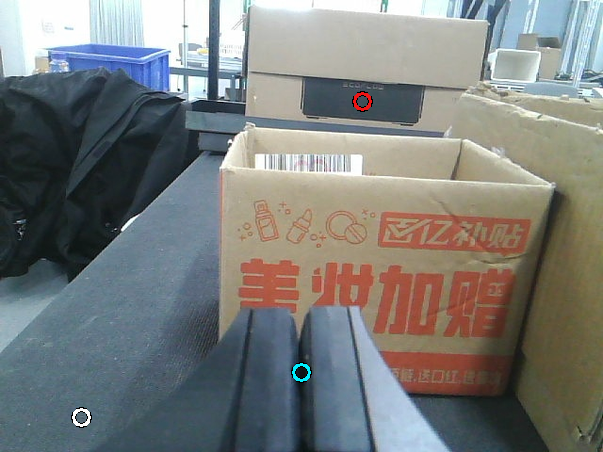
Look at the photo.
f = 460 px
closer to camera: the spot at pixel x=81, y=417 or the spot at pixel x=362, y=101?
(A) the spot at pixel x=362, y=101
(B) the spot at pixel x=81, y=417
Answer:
B
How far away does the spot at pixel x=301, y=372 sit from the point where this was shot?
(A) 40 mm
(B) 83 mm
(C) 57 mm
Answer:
B
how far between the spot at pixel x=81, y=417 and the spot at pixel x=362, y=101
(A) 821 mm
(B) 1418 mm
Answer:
A
